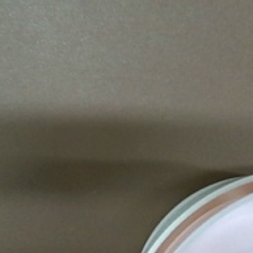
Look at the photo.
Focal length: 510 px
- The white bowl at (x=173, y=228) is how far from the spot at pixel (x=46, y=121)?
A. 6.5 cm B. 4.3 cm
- A
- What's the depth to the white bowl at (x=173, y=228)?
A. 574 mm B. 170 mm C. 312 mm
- B
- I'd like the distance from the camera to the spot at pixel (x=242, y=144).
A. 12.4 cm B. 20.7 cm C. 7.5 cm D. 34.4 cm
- B
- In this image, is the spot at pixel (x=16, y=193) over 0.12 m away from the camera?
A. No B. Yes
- B
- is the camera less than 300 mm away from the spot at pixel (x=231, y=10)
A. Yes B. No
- A
